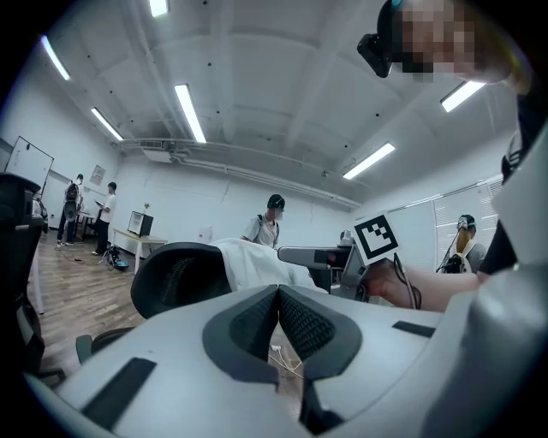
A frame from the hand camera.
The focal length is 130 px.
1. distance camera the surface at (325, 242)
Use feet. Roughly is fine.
12
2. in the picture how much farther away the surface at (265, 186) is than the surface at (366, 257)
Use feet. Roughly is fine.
12
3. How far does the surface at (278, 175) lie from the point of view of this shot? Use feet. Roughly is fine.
12
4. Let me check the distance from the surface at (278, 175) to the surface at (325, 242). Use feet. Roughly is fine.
8
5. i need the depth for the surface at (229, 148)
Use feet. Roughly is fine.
11
